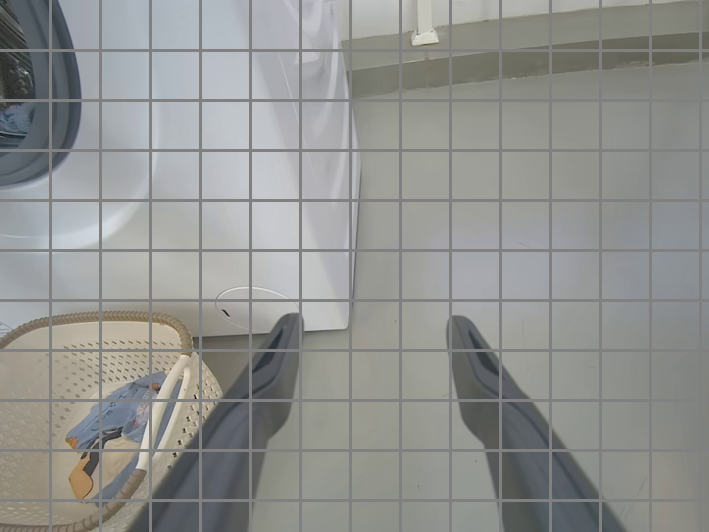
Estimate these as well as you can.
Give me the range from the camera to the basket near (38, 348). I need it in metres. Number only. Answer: 0.460
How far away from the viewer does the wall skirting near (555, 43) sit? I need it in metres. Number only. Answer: 0.836
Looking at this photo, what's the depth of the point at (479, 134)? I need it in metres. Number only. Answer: 0.768
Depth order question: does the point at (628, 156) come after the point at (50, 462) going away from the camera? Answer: yes
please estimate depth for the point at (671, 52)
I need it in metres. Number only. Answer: 0.821
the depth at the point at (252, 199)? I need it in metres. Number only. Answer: 0.326
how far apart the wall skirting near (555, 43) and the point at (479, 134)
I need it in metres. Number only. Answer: 0.336
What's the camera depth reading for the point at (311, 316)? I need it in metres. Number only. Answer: 0.482
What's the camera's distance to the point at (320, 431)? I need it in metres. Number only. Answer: 0.434
